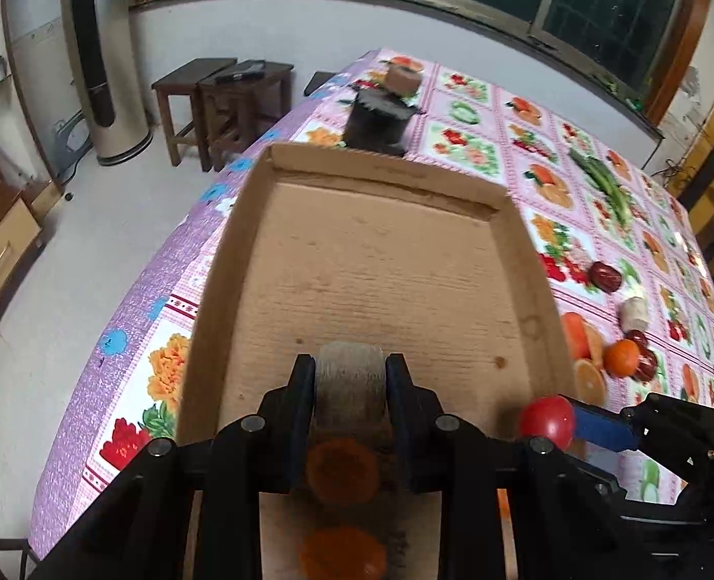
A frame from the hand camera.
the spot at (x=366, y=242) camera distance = 8.7 in.
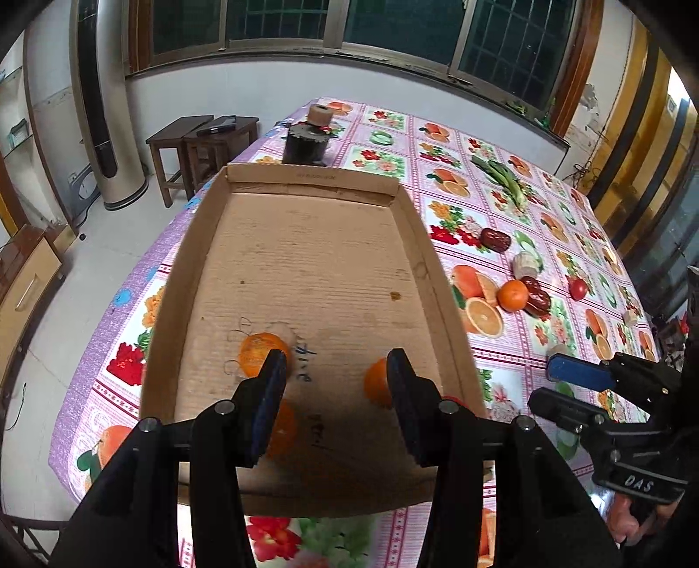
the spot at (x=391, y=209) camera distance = 12.4 in.
